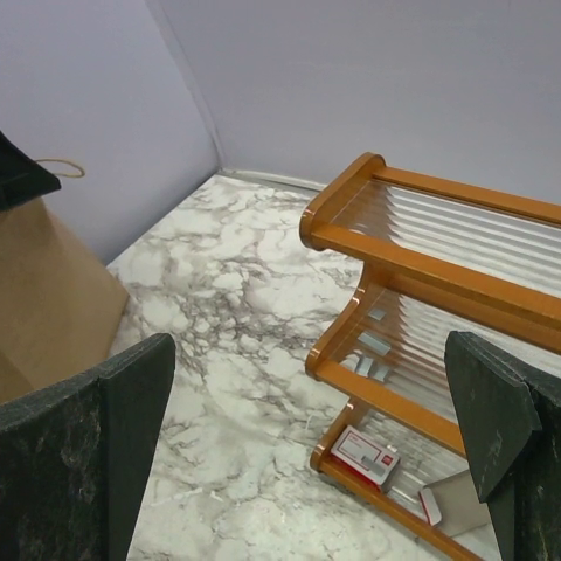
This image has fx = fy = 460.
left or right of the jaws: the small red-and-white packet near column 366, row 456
Right
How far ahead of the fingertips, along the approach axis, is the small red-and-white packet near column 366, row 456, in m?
0.090 meters
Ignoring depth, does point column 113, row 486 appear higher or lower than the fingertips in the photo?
Lower
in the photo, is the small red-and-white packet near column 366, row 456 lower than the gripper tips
Yes
